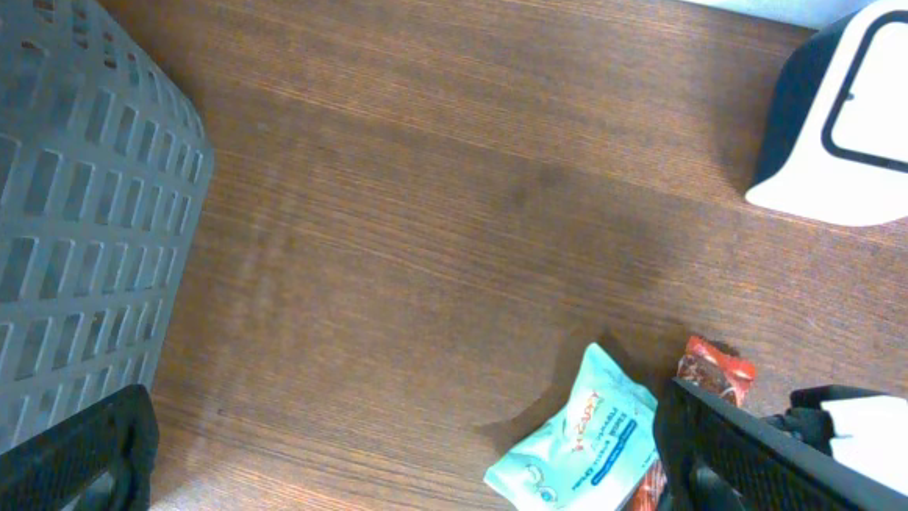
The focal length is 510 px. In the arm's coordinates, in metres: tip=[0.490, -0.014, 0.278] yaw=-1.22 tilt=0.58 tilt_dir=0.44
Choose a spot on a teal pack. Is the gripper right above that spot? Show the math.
Teal pack: at (575, 466)
Spot straight below the gripper: (429, 322)
Gap right in the picture ≈ 0.100 m
Gap up in the picture ≈ -0.093 m
Picture right, in the arm's axes = (cos(yaw), sin(yaw)) = (cos(-1.22), sin(-1.22)) = (0.344, -0.939)
Picture up, in the arm's axes = (-sin(yaw), cos(yaw)) = (0.939, 0.344)
Move = gap right * picture right + gap up * picture up = 0.100 * (0.344, -0.939) + (-0.093) * (0.939, 0.344) = (-0.053, -0.126) m
Goal = tip + move = (0.490, -0.014) + (-0.053, -0.126) = (0.437, -0.140) m
Length of the move = sqrt((-0.053)^2 + (-0.126)^2) = 0.137 m
Lined up (within 0.02 m)? 0.137 >= 0.02, so no
